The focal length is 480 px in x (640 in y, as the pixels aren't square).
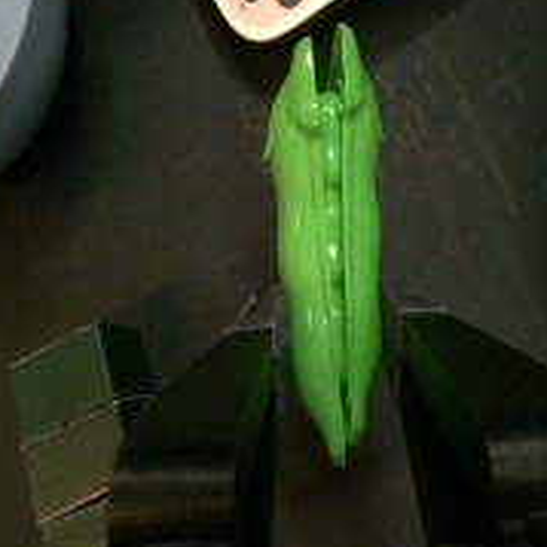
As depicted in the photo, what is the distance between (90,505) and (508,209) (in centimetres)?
17.3

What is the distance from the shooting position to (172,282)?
205 millimetres

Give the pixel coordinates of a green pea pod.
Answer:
(325, 227)

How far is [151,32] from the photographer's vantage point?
0.217 m

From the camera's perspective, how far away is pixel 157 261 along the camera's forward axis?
207mm

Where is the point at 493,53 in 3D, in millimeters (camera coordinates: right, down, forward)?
(90, -68, 187)

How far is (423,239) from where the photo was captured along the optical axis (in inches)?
7.37

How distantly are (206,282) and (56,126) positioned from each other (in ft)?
0.288

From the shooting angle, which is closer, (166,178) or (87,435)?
(87,435)

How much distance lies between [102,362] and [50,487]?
0.116 feet

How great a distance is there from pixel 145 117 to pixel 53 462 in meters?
0.110

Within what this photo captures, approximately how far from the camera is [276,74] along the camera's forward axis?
204mm

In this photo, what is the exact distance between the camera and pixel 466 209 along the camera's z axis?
185 millimetres

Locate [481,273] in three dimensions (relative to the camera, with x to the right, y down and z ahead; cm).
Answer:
(8.2, 0.0, 18.3)

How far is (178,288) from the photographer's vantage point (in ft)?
0.672

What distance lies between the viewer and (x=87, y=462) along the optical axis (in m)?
0.169

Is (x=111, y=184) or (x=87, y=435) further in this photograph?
(x=111, y=184)
